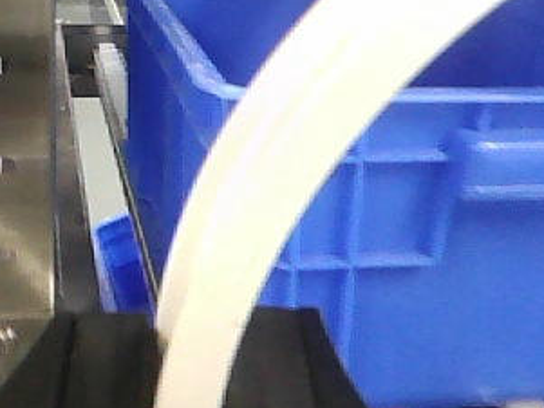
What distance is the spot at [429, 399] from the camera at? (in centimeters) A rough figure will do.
44
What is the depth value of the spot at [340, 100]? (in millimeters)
94
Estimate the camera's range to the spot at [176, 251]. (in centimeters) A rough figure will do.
10
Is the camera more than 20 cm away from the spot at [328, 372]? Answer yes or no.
no
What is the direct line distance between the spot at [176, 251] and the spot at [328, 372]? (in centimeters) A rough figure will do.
2
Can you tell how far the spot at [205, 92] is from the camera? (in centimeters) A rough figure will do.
38
